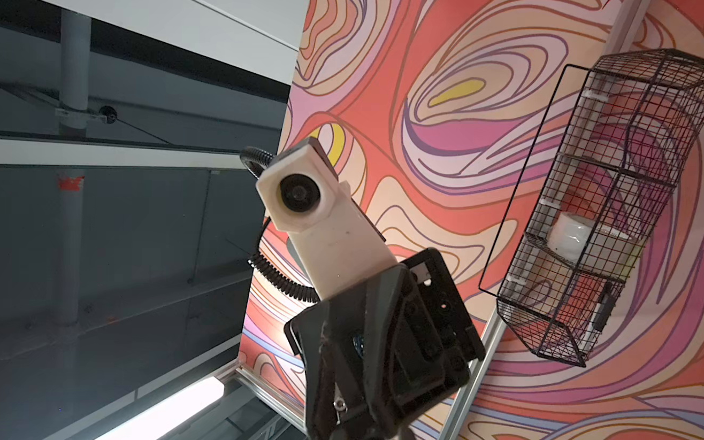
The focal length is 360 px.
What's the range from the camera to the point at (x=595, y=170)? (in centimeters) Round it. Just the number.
53
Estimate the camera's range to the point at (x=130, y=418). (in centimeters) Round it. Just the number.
75
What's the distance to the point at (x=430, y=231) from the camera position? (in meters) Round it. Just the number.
0.69
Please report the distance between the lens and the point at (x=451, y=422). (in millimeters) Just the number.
676
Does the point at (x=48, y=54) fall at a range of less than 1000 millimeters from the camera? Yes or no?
no
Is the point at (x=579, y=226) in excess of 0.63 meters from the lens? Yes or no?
no
